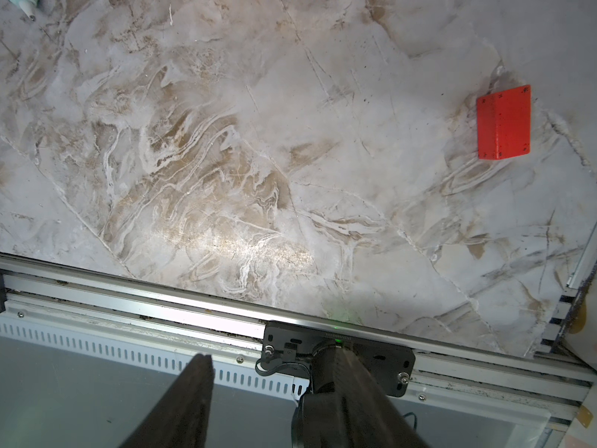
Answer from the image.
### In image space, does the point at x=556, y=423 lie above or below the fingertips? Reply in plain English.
The point at x=556, y=423 appears below the fingertips in the photo.

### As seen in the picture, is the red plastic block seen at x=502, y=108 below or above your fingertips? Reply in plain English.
The red plastic block seen at x=502, y=108 appears above the fingertips in the picture.

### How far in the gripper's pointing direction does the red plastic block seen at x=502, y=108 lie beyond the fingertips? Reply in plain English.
Along the gripper's pointing direction, the red plastic block seen at x=502, y=108 lies ahead of the fingertips by 7.5in.

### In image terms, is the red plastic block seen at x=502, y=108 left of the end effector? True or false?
false

